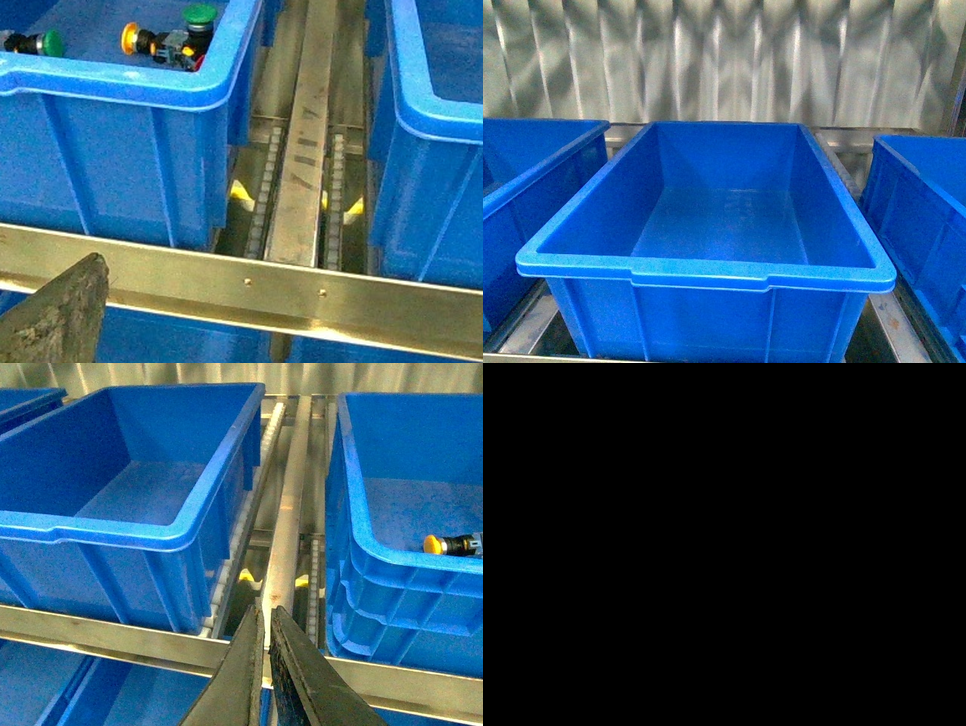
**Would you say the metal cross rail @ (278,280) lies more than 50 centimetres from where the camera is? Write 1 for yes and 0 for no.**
0

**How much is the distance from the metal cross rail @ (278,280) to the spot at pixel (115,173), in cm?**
Around 13.2 centimetres

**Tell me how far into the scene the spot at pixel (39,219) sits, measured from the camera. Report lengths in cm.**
Around 38.5 centimetres

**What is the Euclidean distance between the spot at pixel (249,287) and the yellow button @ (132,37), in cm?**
Around 36.5 centimetres

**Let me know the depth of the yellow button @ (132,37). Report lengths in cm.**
Around 59.0 centimetres

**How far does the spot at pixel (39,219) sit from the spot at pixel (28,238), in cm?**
Around 3.1 centimetres

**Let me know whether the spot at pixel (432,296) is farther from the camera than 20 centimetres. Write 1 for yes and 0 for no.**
1

